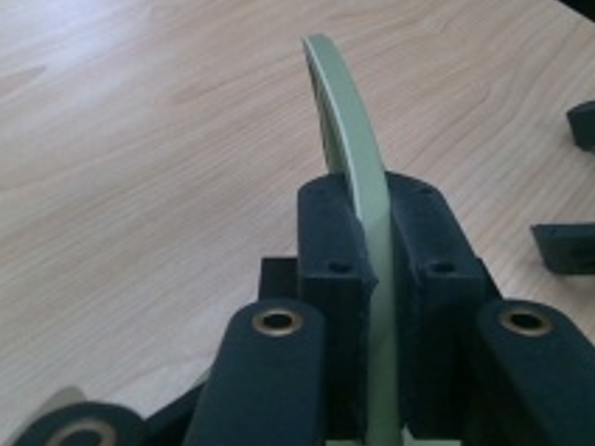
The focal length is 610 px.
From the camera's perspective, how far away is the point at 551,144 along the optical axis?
0.322m

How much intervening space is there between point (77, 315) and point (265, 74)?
0.156 metres

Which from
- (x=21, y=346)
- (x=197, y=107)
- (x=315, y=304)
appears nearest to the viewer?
(x=315, y=304)

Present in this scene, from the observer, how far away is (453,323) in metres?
0.081

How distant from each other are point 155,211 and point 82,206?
29mm

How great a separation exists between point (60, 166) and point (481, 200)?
189 mm

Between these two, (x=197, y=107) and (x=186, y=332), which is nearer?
(x=186, y=332)

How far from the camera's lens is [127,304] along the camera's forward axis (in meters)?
0.224

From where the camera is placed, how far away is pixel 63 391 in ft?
0.663

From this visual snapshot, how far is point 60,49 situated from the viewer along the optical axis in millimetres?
294

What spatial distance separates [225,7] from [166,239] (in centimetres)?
16.0

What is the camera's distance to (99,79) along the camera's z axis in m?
0.287

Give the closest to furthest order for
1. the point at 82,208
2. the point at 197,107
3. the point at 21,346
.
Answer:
1. the point at 21,346
2. the point at 82,208
3. the point at 197,107

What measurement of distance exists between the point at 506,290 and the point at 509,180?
2.56 inches

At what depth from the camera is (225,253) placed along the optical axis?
24.4 centimetres

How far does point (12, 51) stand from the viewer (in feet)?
0.940

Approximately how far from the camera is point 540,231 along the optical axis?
0.853 feet

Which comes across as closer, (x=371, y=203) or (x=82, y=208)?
(x=371, y=203)

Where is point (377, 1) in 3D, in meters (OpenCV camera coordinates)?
(0.049, -0.137, 0.370)

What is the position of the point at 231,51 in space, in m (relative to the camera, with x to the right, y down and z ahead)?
(-0.035, -0.090, 0.316)

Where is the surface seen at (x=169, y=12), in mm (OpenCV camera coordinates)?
(-69, -114, 325)

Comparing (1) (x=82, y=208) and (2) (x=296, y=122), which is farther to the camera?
(2) (x=296, y=122)

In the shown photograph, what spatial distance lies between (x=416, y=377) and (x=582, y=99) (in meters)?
0.322
